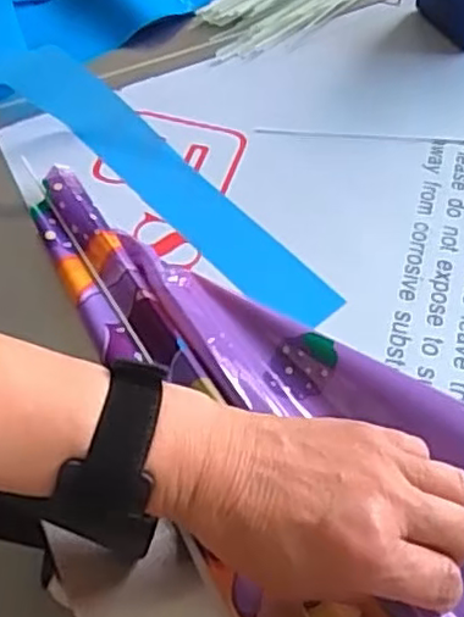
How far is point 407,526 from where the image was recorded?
0.298 meters

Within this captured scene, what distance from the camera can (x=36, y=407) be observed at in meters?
0.289

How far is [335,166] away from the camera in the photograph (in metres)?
0.529

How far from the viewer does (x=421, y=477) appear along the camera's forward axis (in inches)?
12.58

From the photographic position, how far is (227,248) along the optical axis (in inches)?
19.49

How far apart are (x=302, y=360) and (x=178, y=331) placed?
7.0 cm

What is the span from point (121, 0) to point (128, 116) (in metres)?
0.136

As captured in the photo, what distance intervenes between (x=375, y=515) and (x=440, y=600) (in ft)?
0.157

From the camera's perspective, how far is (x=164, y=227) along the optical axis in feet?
1.572

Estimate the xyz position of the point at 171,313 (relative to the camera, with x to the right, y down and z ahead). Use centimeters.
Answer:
(-3.3, 0.2, 42.7)

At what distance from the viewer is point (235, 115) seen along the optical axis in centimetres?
53.0

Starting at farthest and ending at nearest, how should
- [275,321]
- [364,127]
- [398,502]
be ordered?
1. [364,127]
2. [275,321]
3. [398,502]

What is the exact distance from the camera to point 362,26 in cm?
58.4

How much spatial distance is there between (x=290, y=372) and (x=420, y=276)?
0.104m

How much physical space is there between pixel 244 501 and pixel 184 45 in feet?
1.320

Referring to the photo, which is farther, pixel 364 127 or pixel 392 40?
pixel 392 40

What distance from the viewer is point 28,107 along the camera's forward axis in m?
0.536

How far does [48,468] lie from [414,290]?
0.797 feet

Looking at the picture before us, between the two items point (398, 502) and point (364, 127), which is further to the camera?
point (364, 127)

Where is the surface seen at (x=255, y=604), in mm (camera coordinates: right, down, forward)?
(12, 132, 346)

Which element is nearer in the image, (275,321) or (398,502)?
(398,502)

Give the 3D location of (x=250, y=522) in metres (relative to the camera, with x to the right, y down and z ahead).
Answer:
(0.009, 0.082, 0.298)

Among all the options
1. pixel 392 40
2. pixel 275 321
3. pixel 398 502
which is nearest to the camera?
pixel 398 502
